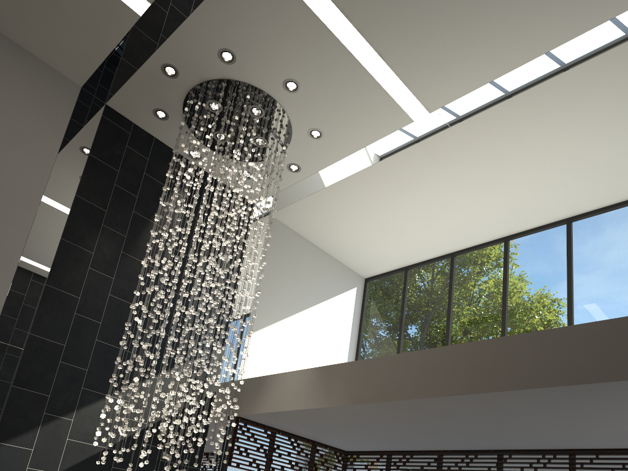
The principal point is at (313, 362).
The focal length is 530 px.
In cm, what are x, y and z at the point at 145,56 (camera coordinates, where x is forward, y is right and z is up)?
(556, -177, 322)

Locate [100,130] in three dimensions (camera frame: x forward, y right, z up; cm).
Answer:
(620, -251, 272)

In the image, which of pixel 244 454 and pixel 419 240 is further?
pixel 419 240

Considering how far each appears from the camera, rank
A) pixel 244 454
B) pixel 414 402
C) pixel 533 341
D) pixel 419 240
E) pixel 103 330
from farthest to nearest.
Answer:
pixel 419 240, pixel 244 454, pixel 103 330, pixel 414 402, pixel 533 341

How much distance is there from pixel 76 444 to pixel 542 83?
5968mm

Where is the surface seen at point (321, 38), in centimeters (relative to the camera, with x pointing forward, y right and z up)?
(507, 7, 310)

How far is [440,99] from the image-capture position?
5547 millimetres

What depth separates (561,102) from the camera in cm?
537

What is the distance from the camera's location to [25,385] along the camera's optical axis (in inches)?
208

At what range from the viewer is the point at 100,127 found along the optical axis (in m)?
6.21

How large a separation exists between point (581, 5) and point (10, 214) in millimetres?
5612

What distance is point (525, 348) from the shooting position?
4.40 meters

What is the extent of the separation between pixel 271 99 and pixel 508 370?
3.91 m

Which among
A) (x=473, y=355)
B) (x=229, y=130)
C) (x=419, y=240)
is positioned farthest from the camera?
(x=419, y=240)

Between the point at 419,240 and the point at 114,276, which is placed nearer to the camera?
the point at 114,276

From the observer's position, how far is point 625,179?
626 cm

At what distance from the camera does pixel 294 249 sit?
27.2 feet

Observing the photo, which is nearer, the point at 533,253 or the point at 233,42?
the point at 233,42

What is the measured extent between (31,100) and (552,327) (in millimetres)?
6614

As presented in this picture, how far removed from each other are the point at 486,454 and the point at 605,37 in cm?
456

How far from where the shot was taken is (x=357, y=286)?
9.33 m

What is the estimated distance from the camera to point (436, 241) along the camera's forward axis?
8.07 m

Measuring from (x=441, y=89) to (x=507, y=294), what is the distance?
3028mm
